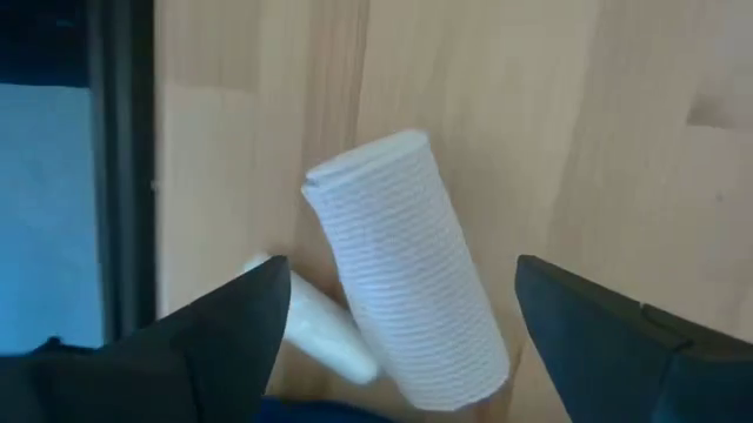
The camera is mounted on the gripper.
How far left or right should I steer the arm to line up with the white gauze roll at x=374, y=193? Close to 0.4 inches to the left.
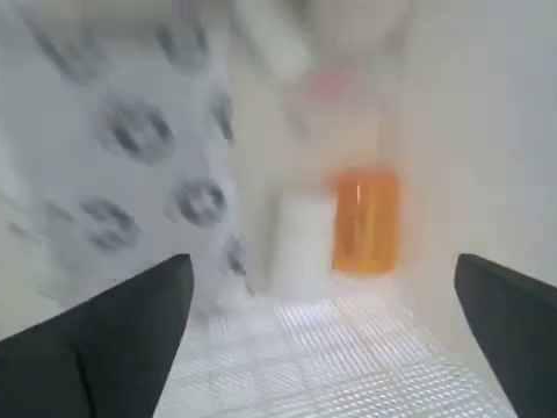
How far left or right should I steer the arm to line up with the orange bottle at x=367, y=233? Close to 1.6 inches to the right.
